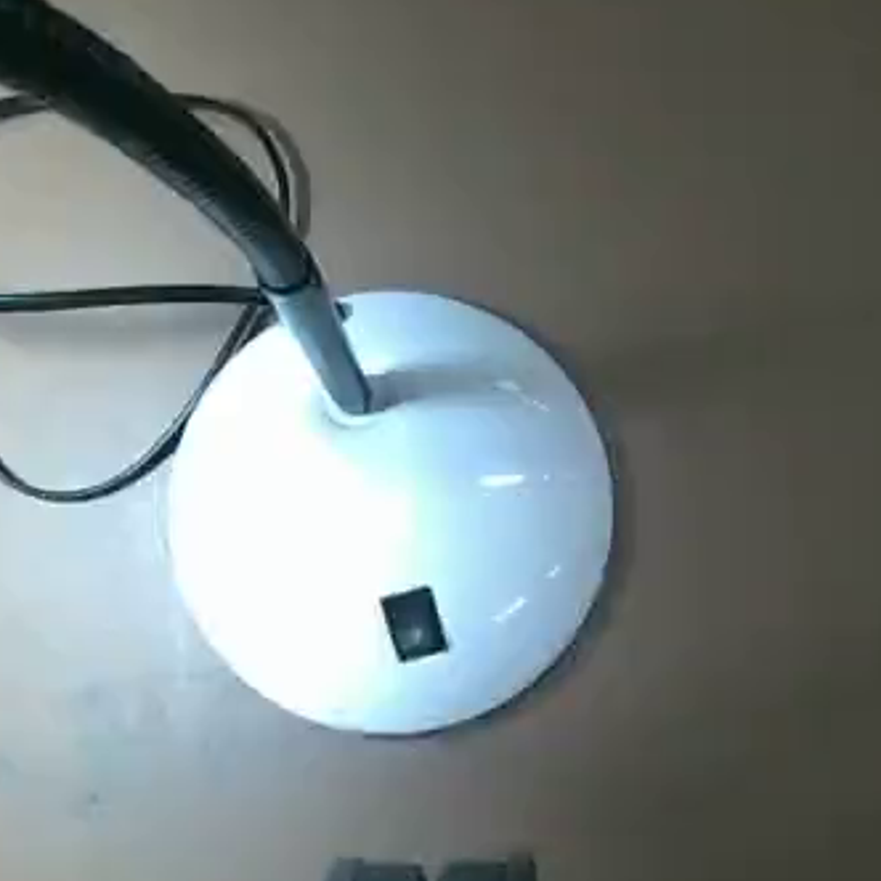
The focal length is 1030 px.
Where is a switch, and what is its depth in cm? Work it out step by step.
Pixel: (415, 624)
Opposite edges: (405, 593), (423, 657)
Size in the image = sqrt((423 - 405)^2 + (657 - 593)^2) = 66 px
Real size: about 2.0 cm
Distance from the camera = focal length * real size / size in the image = 1030 * 2.0 / 66 = 31.2 cm
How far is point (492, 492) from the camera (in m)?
0.316
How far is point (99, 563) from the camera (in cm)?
33.2
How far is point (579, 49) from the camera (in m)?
0.337
